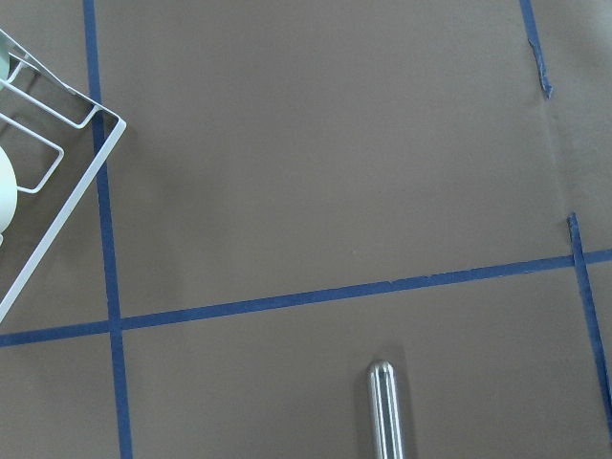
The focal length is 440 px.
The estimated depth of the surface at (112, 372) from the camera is 37cm.
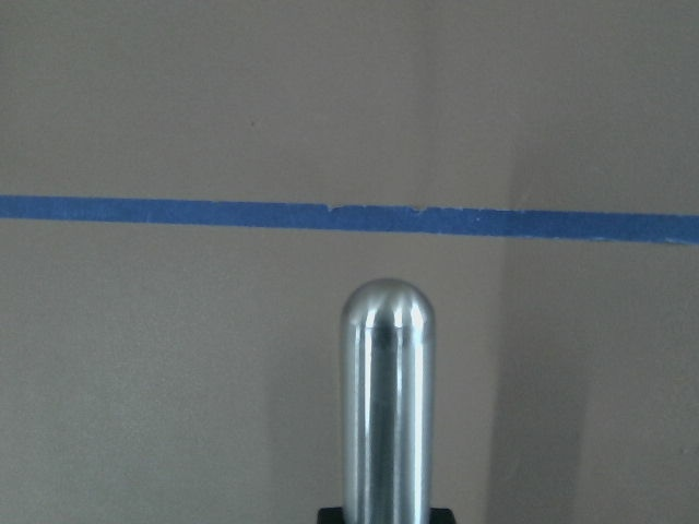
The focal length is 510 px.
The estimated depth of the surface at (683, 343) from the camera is 18cm.
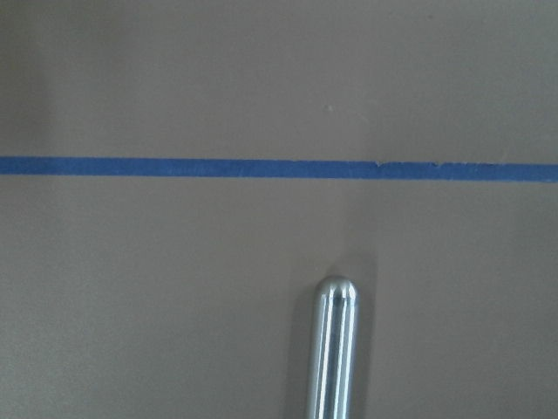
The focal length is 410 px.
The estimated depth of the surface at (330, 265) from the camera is 23cm.
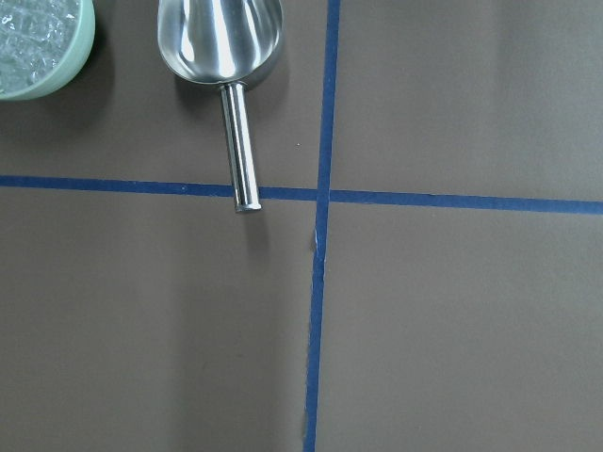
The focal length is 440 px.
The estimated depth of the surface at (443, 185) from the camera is 35cm.
